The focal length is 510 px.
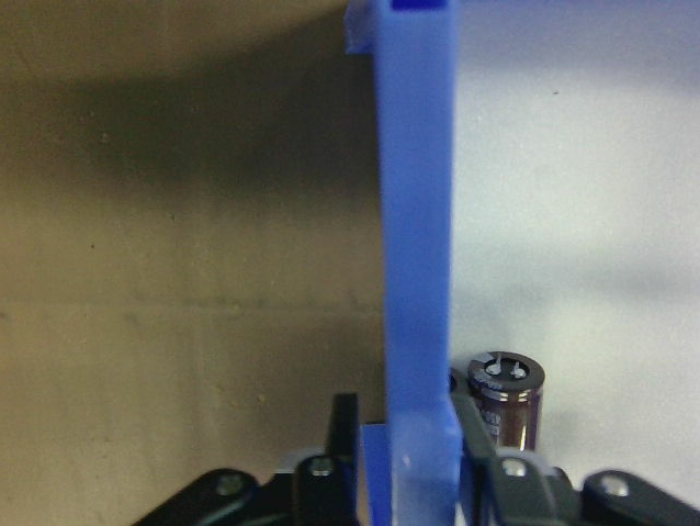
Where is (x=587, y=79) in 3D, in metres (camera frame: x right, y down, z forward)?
(0.094, -0.072, 0.199)

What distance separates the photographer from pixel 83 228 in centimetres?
22.1

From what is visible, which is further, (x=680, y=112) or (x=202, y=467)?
(x=202, y=467)

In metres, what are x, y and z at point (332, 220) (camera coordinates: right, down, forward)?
(-0.007, -0.019, 0.223)

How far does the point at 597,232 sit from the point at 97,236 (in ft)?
0.715

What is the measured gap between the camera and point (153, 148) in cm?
21.0

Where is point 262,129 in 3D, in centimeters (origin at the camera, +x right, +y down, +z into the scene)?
(-3.6, -5.5, 20.9)

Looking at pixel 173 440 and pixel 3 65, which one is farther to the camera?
pixel 173 440

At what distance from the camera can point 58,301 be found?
23.1cm

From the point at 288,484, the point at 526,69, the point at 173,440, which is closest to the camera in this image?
the point at 288,484

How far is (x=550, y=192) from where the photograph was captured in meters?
0.214

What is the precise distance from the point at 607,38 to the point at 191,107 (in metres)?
0.165

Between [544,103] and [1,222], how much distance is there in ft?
0.763

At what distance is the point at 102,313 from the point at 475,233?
0.565 feet

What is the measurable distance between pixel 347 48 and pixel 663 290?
17.7cm

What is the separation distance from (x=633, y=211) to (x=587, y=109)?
50mm

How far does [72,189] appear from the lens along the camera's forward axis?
0.215 metres

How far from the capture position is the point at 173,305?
23.4cm

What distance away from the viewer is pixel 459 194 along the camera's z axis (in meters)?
0.213

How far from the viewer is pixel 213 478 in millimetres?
108

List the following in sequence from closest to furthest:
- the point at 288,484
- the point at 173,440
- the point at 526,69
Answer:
the point at 288,484, the point at 526,69, the point at 173,440

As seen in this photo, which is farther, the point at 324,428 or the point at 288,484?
the point at 324,428

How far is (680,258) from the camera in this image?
22.6 cm
